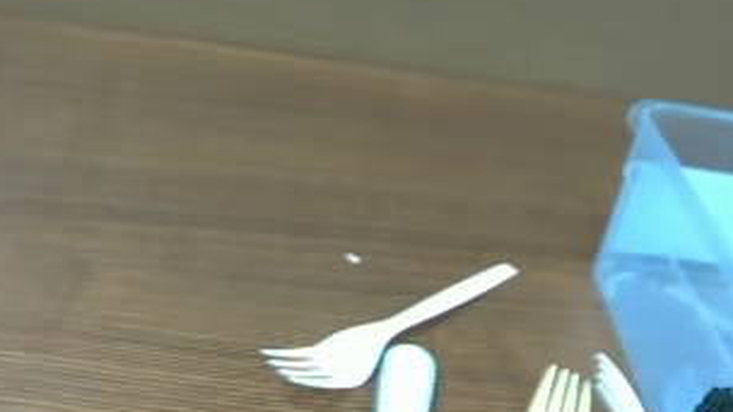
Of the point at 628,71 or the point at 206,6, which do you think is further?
the point at 628,71

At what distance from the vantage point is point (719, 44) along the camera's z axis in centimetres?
63.1

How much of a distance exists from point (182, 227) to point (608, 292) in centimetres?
22.4

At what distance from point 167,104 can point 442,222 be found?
19.9 cm

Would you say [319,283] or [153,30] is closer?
[319,283]

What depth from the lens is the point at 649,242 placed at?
14.56 inches

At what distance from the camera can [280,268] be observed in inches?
15.48

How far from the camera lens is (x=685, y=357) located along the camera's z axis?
325 millimetres

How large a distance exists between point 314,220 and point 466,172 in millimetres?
122

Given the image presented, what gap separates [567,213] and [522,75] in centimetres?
18.8

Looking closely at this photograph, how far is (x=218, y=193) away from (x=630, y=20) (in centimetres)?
36.9

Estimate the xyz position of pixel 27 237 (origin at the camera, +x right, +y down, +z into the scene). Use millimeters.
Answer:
(-166, 15, 377)

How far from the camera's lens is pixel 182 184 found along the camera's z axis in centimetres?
43.8

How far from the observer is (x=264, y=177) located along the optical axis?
1.503 ft

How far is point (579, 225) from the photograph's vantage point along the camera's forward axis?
0.477 metres

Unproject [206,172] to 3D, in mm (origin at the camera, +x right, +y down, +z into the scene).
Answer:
(-93, -20, 452)

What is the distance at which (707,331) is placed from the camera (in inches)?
12.28

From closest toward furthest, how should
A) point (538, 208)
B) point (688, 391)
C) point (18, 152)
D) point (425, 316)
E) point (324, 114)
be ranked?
1. point (688, 391)
2. point (425, 316)
3. point (18, 152)
4. point (538, 208)
5. point (324, 114)

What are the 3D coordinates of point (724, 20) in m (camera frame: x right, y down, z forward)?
(0.282, -0.147, 0.619)

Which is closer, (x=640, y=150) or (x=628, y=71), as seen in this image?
(x=640, y=150)

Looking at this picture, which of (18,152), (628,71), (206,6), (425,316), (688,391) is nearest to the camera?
(688,391)

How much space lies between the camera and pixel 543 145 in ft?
1.835

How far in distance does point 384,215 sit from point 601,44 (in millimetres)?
285
